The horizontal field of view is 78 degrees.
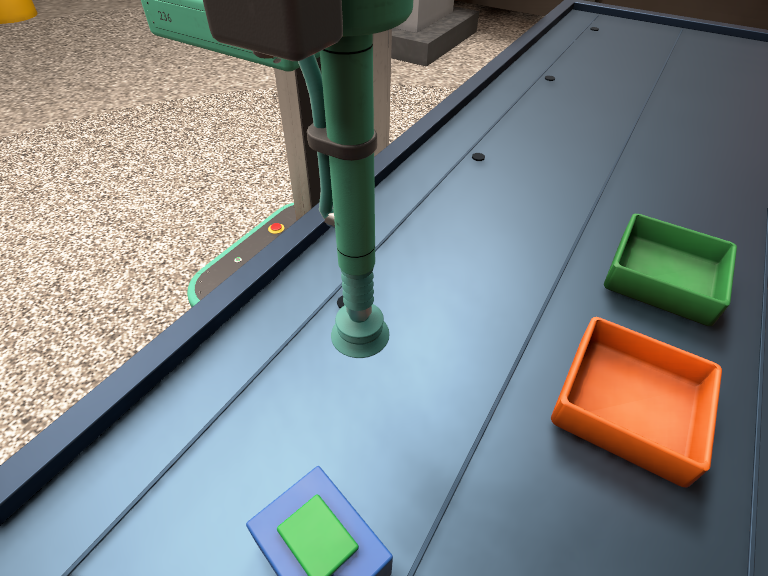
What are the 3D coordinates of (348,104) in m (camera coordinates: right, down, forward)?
(-0.012, -0.063, 0.163)

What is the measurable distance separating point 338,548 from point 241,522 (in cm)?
9.3

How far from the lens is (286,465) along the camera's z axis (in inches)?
14.86

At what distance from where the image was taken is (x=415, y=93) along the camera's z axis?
2.737 m

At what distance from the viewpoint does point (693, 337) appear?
18.69 inches

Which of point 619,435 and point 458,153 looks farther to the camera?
point 458,153

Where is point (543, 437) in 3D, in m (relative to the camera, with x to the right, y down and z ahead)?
(0.134, 0.126, 0.397)

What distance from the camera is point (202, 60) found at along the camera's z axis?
305.0cm

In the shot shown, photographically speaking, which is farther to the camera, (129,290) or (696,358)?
(129,290)

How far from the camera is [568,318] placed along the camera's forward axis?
490mm

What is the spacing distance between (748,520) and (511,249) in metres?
0.329

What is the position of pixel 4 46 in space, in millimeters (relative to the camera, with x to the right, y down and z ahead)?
(-2557, -1627, 3182)

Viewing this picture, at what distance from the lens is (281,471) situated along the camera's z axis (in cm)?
37.4

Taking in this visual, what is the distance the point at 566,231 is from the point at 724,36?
938mm

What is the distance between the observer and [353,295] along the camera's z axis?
0.776 feet

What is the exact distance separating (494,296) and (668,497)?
0.234 meters

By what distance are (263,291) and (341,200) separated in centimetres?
34.1

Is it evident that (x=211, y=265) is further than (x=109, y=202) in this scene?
No

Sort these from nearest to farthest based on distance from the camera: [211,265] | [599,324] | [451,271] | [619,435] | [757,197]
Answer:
[619,435]
[599,324]
[451,271]
[757,197]
[211,265]

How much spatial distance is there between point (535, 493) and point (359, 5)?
355 millimetres

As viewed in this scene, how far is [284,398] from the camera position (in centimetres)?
42.0

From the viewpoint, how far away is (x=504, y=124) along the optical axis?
2.594ft

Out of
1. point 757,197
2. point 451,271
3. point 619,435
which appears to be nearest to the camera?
point 619,435
